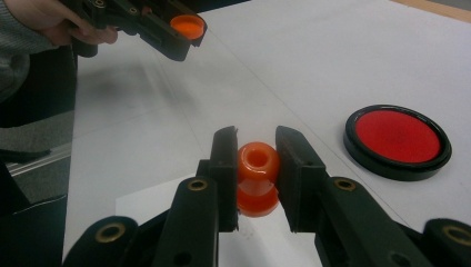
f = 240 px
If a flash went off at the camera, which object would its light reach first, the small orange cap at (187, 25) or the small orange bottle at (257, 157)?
the small orange bottle
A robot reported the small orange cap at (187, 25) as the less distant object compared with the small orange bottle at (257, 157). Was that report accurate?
no
